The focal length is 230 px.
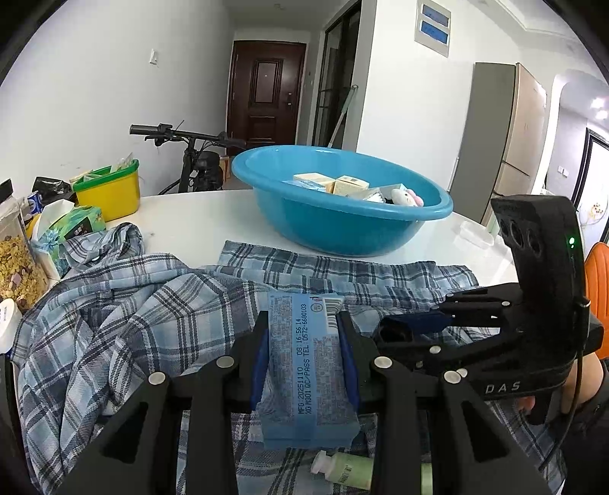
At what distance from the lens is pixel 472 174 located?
1.398 metres

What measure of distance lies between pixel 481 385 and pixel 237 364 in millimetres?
114

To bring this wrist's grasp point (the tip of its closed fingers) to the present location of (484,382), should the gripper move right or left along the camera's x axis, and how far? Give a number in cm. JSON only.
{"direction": "right", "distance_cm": 9.0}

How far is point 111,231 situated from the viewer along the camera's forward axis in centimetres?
23.0

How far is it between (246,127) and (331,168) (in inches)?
148.26

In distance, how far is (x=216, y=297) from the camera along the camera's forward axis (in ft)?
0.650

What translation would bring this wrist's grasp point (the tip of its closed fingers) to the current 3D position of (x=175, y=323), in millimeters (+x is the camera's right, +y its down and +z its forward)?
(-109, 22, 42)

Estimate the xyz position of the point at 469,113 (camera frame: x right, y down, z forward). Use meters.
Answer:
(1.338, -1.154, 1.255)

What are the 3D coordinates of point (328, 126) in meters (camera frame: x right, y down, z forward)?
(0.289, -1.536, 2.451)

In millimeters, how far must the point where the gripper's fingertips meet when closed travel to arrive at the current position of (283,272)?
135

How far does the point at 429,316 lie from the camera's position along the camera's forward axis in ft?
0.525

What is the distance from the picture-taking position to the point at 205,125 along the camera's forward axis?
210.2 centimetres

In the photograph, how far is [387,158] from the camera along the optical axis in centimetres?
150.4

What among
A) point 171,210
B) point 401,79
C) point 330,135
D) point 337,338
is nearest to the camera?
point 337,338

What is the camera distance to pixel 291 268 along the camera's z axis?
0.271 metres

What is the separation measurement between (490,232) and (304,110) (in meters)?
3.533

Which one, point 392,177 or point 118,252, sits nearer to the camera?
point 118,252

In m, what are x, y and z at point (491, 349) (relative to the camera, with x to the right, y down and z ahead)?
(0.109, 0.054, 0.095)

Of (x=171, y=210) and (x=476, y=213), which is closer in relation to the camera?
(x=171, y=210)

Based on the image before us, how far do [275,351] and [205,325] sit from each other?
0.383 ft

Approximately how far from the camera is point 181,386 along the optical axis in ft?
0.209

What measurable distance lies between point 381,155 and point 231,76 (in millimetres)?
3160

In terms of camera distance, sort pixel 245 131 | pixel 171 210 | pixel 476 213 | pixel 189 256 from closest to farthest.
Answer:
1. pixel 189 256
2. pixel 171 210
3. pixel 476 213
4. pixel 245 131

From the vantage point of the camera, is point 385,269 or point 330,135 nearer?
point 385,269

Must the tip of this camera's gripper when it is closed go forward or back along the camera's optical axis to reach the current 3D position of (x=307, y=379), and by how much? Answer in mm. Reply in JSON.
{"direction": "back", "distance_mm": 44}

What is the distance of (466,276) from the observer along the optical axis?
0.964ft

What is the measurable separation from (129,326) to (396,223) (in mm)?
275
